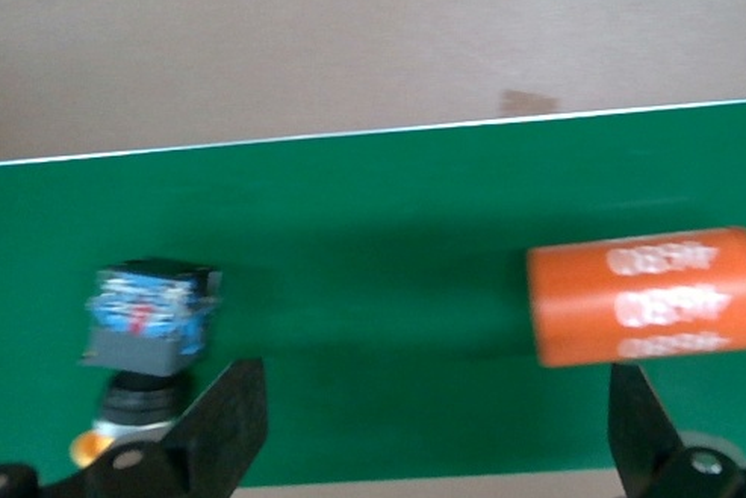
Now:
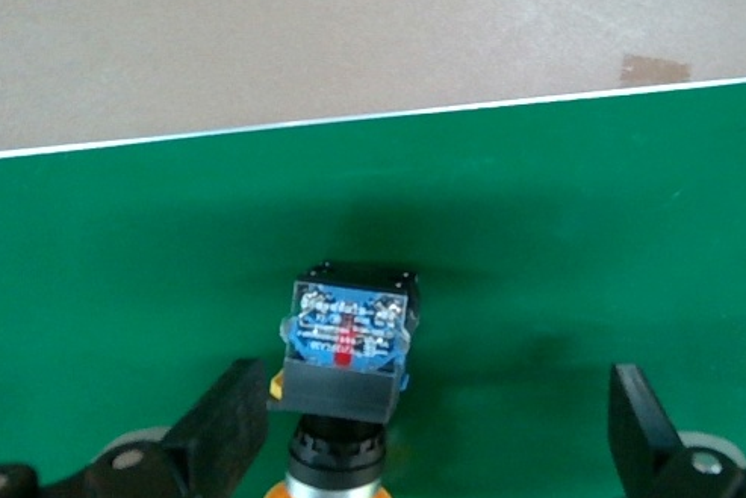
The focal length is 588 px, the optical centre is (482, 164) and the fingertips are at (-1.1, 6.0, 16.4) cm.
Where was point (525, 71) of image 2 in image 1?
[424, 102]
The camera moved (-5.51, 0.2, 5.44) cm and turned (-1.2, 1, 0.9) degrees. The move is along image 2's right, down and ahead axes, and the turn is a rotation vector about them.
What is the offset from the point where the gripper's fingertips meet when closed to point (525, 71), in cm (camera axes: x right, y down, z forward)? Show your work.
Same point in image 1: (424, 102)
Lens distortion: small
With the camera's turn undone = (424, 102) rotated by (1.2, -1, -0.9) degrees = (412, 90)
Shift in x = 412 − 525 = -113 px
Pixels from centre = 412 − 482 = -70 px
Depth = (focal length × move right − pixels from centre × move ahead) / shift = (588 × (-5.51) − (-70) × 5.44) / (-113) = (-3239.88 − (-380.8)) / (-113) = -2859.08 / (-113) = 25.3 cm
Right of the camera = (x − centre x) × depth / focal length = (525 − 482) × 25.3 / 588 = 1.9 cm
Down from the camera = (y − centre y) × depth / focal length = (71 − 164) × 25.3 / 588 = -4.0 cm
From the fingertips = (right, down, depth) − fingertips = (1.9, -4.0, 25.3) − (-1.1, 6.0, 16.4) = (3.0, -10.0, 8.9) cm
If I closed now, would that point be between the fingertips? no
